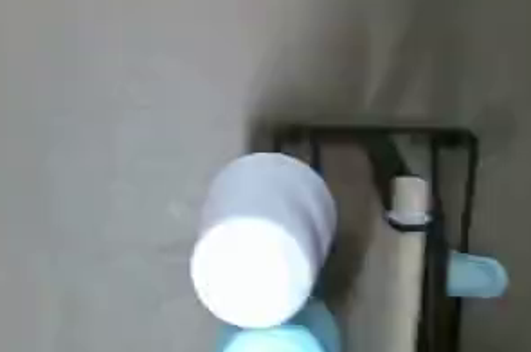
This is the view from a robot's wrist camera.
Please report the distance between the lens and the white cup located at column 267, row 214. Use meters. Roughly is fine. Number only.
0.33
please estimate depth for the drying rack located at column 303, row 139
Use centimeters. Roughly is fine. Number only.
48
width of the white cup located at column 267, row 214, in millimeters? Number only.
62
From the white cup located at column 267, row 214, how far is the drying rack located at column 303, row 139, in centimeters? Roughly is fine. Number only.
15
